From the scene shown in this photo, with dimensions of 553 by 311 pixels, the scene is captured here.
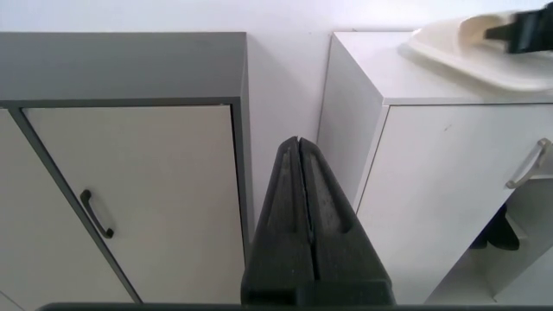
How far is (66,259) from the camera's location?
575mm

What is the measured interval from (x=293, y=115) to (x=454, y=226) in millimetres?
423

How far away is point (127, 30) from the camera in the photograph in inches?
22.24

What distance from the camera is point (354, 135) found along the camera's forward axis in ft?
1.59

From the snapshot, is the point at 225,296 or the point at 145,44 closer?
the point at 145,44

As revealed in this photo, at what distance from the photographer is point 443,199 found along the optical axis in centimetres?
51.4

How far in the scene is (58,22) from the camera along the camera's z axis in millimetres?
554

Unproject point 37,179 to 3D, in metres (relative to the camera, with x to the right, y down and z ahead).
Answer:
(-0.374, 0.030, 0.439)

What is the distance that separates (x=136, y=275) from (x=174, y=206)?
0.26m

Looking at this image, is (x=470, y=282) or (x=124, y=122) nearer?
(x=124, y=122)

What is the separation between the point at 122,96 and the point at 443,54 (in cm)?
47.8

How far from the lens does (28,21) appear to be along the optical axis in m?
0.55

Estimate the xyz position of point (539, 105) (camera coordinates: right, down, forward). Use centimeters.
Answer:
(37.5, -7.8, 40.1)

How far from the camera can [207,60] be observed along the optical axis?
0.45m

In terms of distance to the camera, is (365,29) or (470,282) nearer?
(365,29)

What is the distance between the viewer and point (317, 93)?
26.32 inches

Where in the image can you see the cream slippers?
(484, 52)

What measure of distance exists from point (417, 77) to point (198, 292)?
66.2cm
